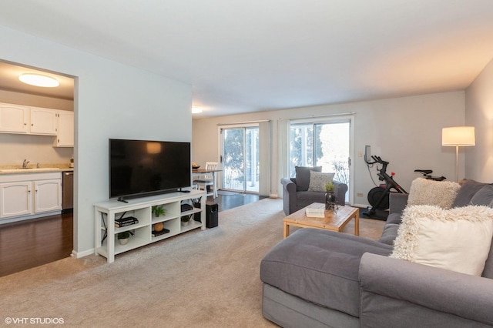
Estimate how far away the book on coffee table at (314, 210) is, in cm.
297.1
